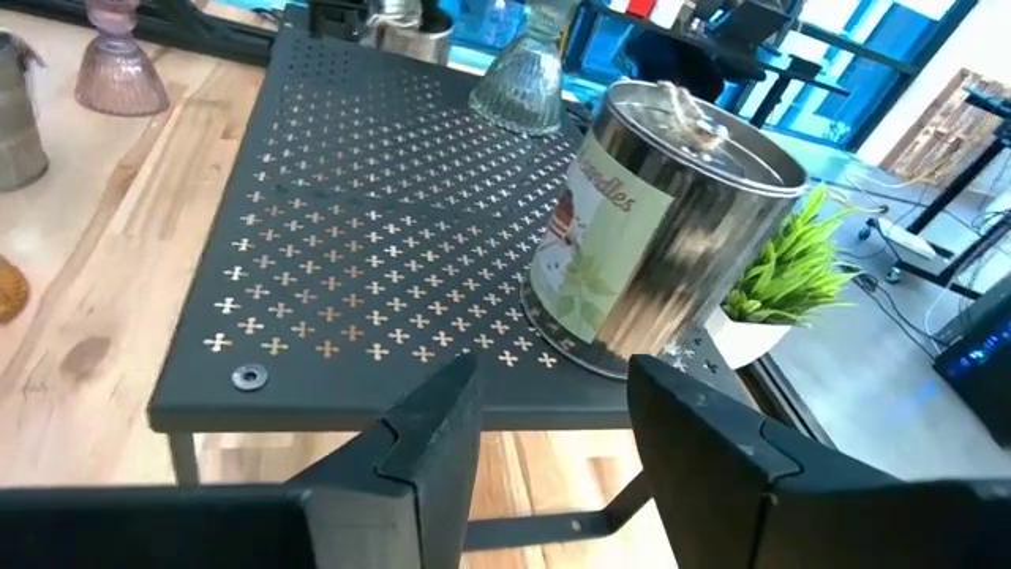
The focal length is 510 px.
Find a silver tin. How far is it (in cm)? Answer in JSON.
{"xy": [724, 188], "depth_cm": 15.1}
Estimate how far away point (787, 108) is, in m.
3.72
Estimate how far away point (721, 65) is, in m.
2.69
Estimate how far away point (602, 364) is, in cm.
20.0
